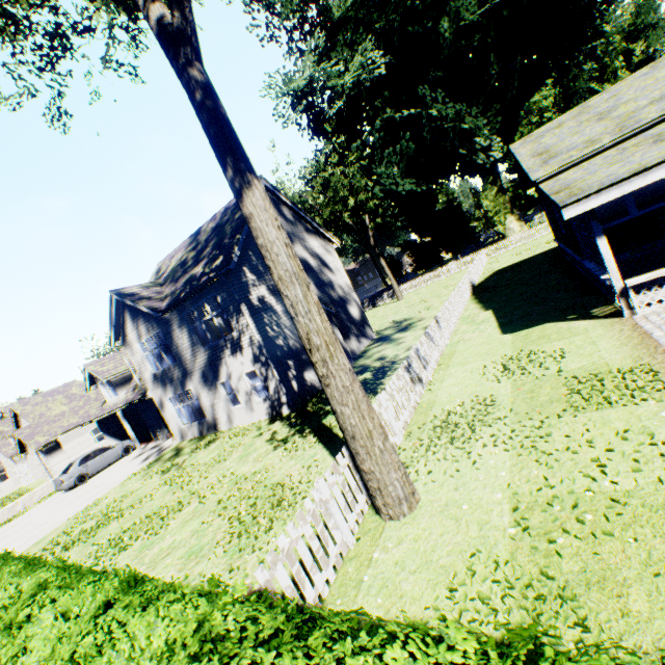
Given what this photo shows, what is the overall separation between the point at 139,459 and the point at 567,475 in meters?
22.8

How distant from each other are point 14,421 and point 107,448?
689 inches

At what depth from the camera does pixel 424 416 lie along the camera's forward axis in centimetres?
890

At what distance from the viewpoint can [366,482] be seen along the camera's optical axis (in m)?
5.88

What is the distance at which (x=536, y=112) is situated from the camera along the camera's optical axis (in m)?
58.9

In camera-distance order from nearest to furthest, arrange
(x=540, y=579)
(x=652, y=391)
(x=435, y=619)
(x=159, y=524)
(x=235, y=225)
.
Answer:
1. (x=435, y=619)
2. (x=540, y=579)
3. (x=652, y=391)
4. (x=159, y=524)
5. (x=235, y=225)

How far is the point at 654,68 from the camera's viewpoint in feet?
43.0

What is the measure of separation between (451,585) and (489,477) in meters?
2.02

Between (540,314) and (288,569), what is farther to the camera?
(540,314)

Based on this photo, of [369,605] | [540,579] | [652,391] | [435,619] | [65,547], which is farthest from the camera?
[65,547]

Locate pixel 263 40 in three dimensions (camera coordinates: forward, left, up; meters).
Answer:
(34.72, 7.21, 30.54)

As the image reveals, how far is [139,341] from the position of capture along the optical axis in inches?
741

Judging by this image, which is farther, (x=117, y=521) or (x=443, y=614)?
(x=117, y=521)

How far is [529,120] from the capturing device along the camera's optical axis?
193ft

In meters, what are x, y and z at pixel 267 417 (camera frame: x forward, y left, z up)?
(15.98, 3.12, -4.07)

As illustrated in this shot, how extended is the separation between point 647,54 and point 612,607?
74.9m

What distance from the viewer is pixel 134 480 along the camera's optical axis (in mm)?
16516

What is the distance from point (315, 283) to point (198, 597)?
661 inches

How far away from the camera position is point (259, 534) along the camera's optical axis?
723 cm

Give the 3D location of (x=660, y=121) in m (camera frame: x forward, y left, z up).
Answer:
(9.82, -9.68, 6.25)

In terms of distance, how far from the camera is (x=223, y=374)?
16453 millimetres

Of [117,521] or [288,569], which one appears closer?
[288,569]

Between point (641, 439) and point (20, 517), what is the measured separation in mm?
30317
